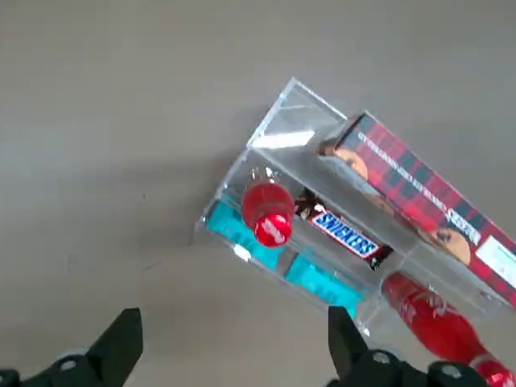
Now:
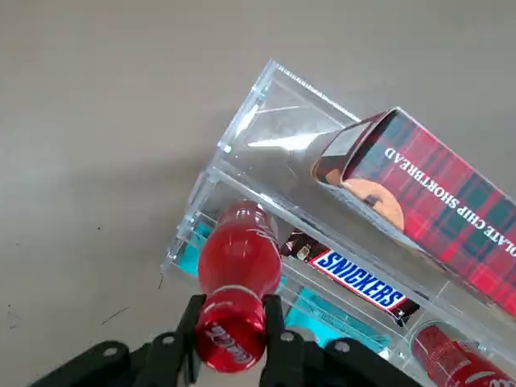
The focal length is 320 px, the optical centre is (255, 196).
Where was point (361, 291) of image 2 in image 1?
[346, 242]
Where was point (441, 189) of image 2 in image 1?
[389, 158]
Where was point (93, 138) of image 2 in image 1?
[144, 124]
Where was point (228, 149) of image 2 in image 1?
[262, 132]
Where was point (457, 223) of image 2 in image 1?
[398, 177]
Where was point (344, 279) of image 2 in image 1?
[334, 233]
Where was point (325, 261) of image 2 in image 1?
[321, 219]
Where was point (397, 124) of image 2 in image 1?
[365, 120]
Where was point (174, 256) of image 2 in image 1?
[204, 219]
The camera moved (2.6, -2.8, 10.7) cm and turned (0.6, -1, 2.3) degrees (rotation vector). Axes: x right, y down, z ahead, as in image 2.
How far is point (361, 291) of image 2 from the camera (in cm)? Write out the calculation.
Same point in image 1: (346, 242)
Lens distortion: small
With the camera's turn undone = (346, 242) rotated by (-0.6, 1, -2.3) degrees = (354, 242)
Shift in y = 242 − 291 = -49 px
Pixels from centre = 242 − 196 = 46 px
Depth = (focal length × move down − pixels from centre × move ahead) ÷ shift = (320 × (-2.8) − 46 × 10.7) ÷ (-49) = (-896 − 492.2) ÷ (-49) = -1388.2 ÷ (-49) = 28.3 cm
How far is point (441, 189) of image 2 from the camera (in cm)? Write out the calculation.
Same point in image 1: (389, 158)
Lens distortion: small
With the camera's turn undone = (389, 158) rotated by (-0.6, 1, -2.3) degrees = (394, 156)
Shift in x = 394 − 441 = -47 px
Pixels from centre = 394 − 255 = 139 px
Depth = (focal length × move right − pixels from centre × move ahead) ÷ shift = (320 × 2.6 − 139 × 10.7) ÷ (-47) = (832 − 1487.3) ÷ (-47) = -655.3 ÷ (-47) = 13.9 cm
